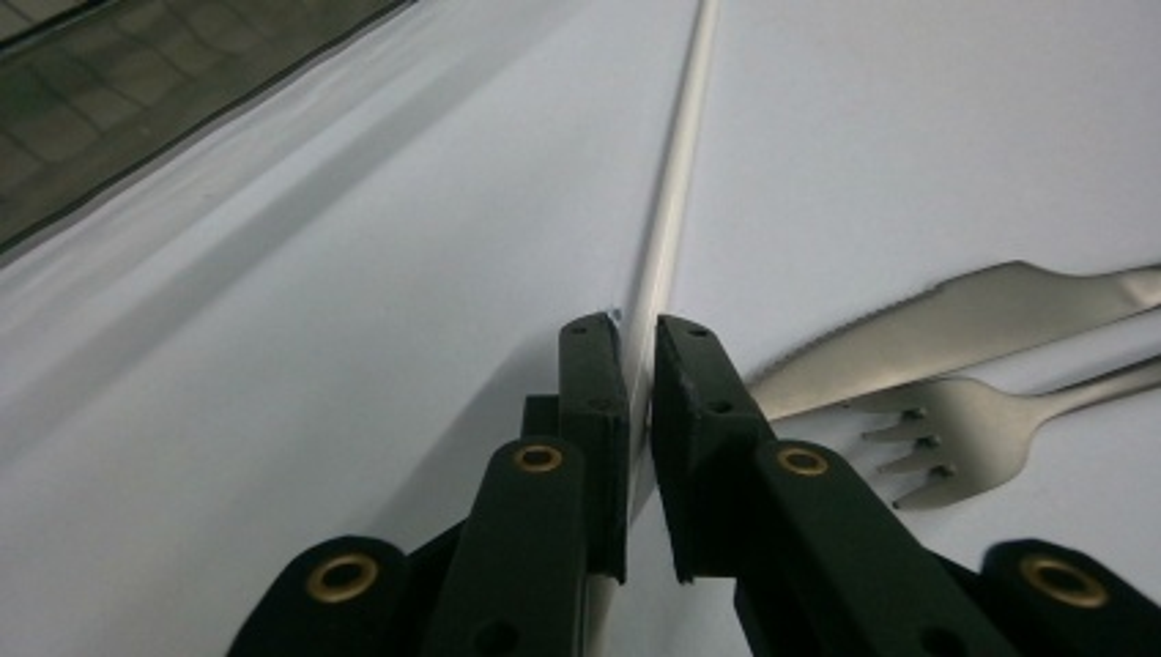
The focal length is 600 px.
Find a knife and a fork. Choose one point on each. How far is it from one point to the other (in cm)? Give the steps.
Knife: pixel (1006, 307), depth ≈ 14.0 cm
Fork: pixel (970, 422), depth ≈ 12.4 cm
Gap across the image ≈ 3.1 cm
Depth gap = 14.0 - 12.4 = 1.6 cm
Total distance = √(gap across the image² + depth gap²) = √(3.1² + 1.6²) = 3.5 cm
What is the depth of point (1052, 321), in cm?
14.0
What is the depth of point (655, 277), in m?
0.128
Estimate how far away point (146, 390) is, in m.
0.102
